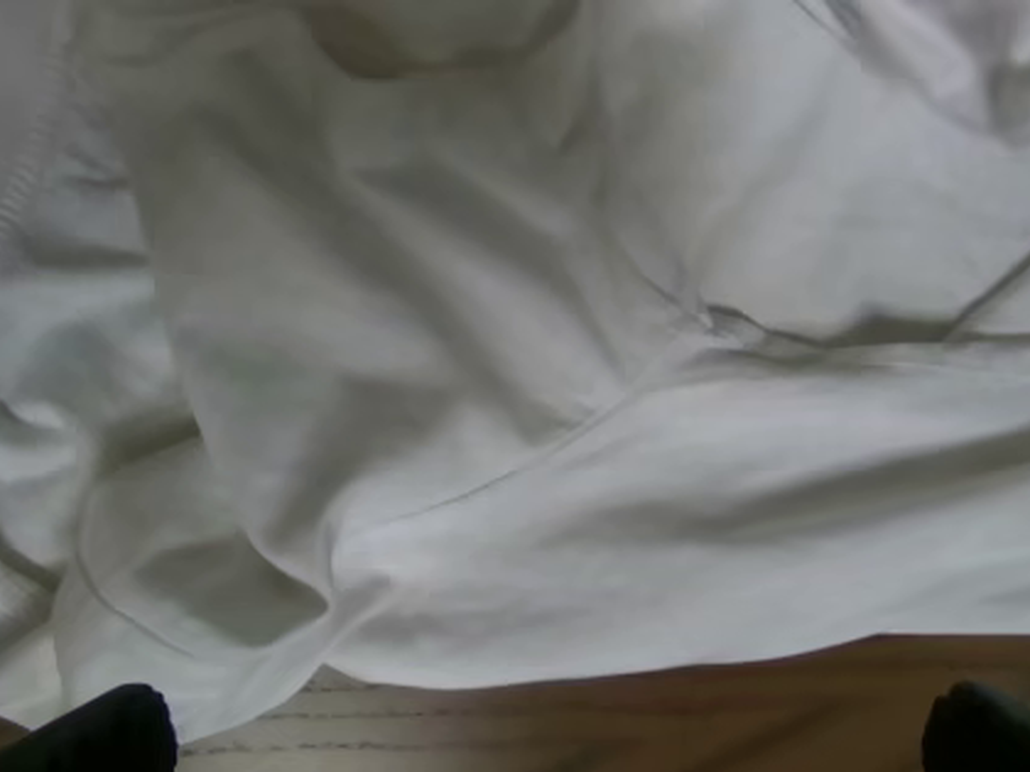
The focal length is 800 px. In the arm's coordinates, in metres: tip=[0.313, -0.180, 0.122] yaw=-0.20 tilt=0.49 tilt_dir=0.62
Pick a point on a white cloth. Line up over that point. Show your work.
White cloth: pixel (435, 341)
Where the gripper would land: (392, 528)
Gap right in the picture ~ 0.012 m
Gap up in the picture ~ 0.047 m
Picture right, in the arm's axes = (cos(yaw), sin(yaw)) = (cos(-0.20), sin(-0.20)) = (0.980, -0.199)
Picture up, in the arm's axes = (-sin(yaw), cos(yaw)) = (0.199, 0.980)
Move = gap right * picture right + gap up * picture up = 0.012 * (0.980, -0.199) + 0.047 * (0.199, 0.980) = (0.021, 0.044) m
Target = tip + move = (0.313, -0.180) + (0.021, 0.044) = (0.334, -0.136) m
Length of the move = sqrt(0.021**2 + 0.044**2) = 0.049 m
Lined up already (within 0.02 m)? 0.049 >= 0.02, so no
